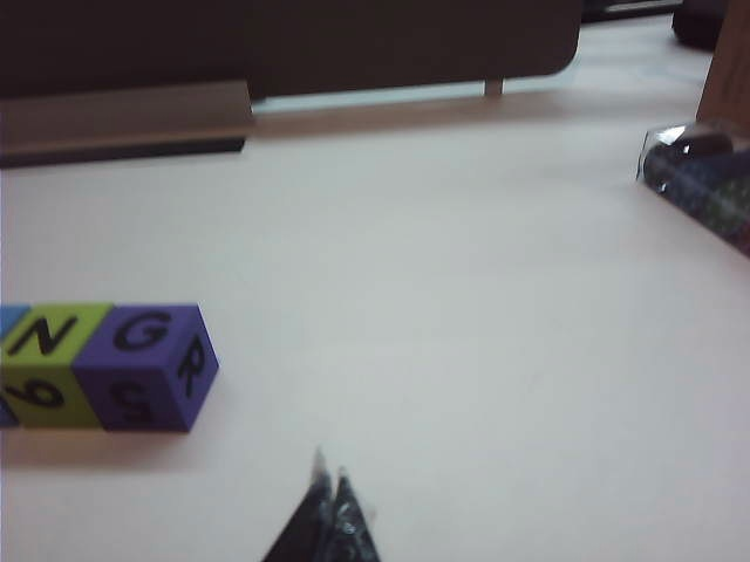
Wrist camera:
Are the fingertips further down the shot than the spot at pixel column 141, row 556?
no
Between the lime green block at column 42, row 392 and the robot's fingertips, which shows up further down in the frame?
the robot's fingertips
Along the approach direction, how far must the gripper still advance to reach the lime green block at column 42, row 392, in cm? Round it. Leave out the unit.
15
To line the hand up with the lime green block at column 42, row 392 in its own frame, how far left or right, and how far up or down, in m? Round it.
left by 0.18; down by 0.12
